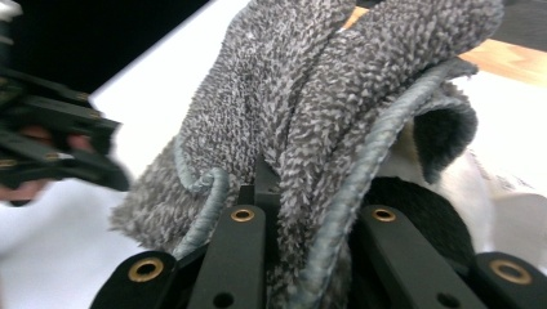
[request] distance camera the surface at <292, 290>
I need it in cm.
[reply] 7.0 centimetres.
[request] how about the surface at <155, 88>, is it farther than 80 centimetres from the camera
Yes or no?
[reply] No.
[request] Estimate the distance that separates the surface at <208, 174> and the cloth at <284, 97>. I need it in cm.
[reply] 4.7 centimetres.
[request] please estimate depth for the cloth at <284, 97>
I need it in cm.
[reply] 8.5 centimetres.
